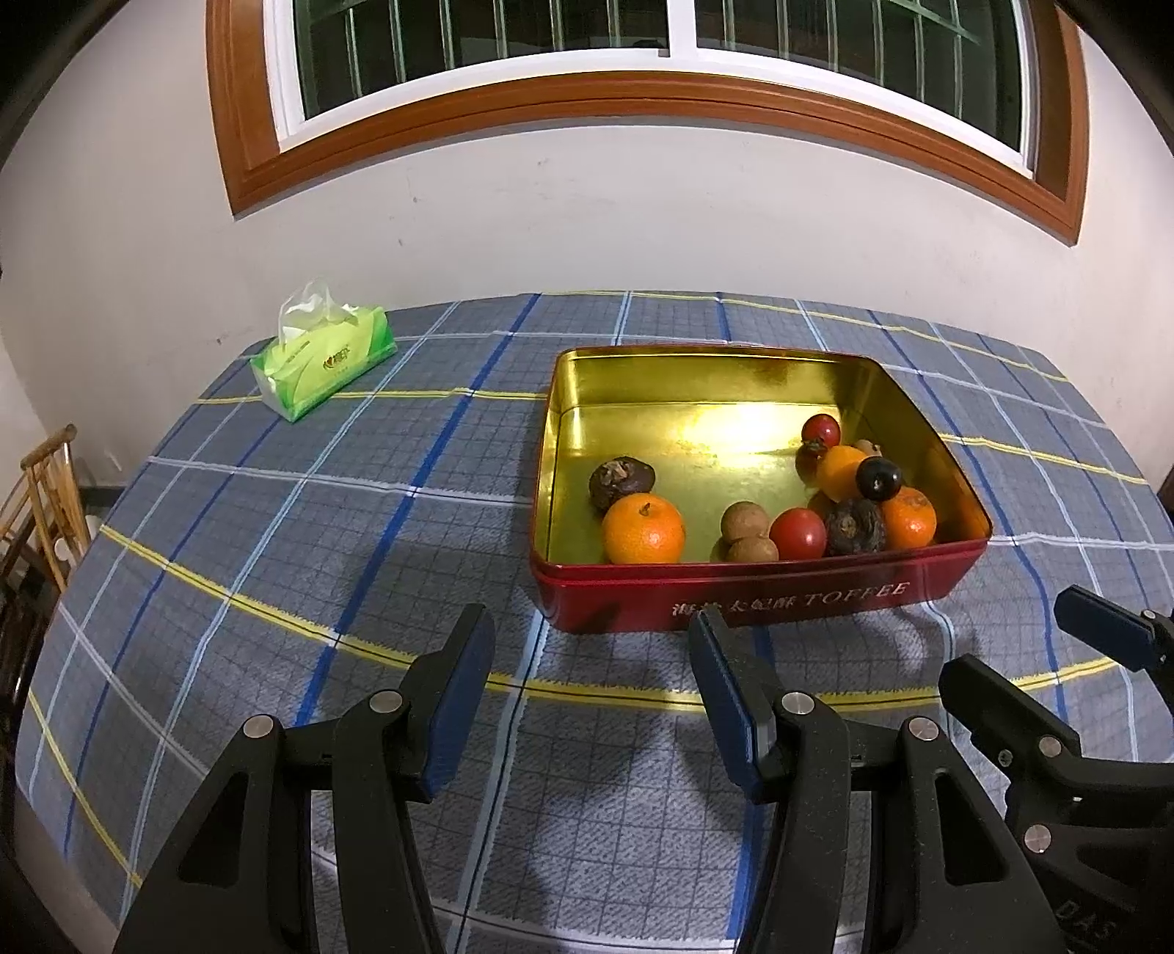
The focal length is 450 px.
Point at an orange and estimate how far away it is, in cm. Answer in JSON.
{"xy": [642, 525], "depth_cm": 20.5}
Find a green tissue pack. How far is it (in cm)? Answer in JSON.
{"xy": [323, 346], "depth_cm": 34.4}
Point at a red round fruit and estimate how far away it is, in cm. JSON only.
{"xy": [797, 531], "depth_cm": 20.3}
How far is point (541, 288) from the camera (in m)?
0.615
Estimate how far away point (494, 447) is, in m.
0.301
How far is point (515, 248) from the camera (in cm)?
57.4
